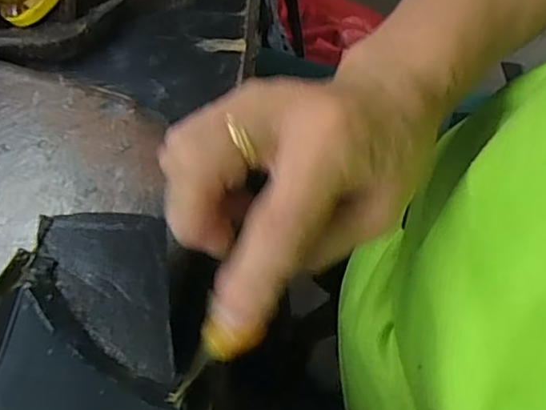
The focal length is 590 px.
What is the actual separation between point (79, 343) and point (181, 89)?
7.04 inches

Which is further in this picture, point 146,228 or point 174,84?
point 174,84

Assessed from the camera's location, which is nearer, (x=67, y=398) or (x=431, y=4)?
(x=67, y=398)

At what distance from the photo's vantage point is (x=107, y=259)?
0.27 m

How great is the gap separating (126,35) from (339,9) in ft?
2.52

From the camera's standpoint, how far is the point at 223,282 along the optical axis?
0.21 m

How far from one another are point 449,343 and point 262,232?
11.7cm

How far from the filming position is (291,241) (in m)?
0.20

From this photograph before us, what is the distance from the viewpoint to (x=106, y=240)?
0.27 meters

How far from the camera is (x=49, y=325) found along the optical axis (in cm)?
24.7

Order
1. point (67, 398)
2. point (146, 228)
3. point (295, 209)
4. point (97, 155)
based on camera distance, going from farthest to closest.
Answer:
point (97, 155), point (146, 228), point (67, 398), point (295, 209)

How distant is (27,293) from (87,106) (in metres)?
0.14

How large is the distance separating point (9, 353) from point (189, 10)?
9.59 inches

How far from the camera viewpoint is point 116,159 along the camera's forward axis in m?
0.34

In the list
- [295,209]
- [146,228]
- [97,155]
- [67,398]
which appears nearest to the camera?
[295,209]

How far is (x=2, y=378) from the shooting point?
0.23m

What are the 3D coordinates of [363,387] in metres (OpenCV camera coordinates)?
(0.055, 0.111, 0.366)

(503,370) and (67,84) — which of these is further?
(67,84)

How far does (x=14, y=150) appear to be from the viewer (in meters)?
0.34

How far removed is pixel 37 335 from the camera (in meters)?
0.24

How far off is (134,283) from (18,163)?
0.12 m

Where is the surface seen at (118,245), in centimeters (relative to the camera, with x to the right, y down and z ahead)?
(-7.1, 1.9, 27.4)

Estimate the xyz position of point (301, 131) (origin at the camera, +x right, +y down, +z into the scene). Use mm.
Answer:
(10, -26, 211)
